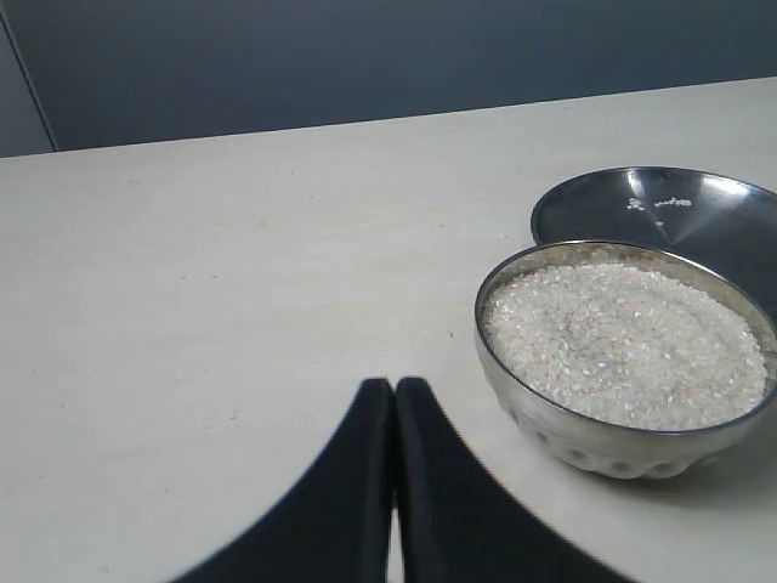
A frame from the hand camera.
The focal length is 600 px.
[request] How much space is there between your fingertips and the bowl at 607,443?
A) 6.1 inches
B) 9.0 inches
[reply] A) 6.1 inches
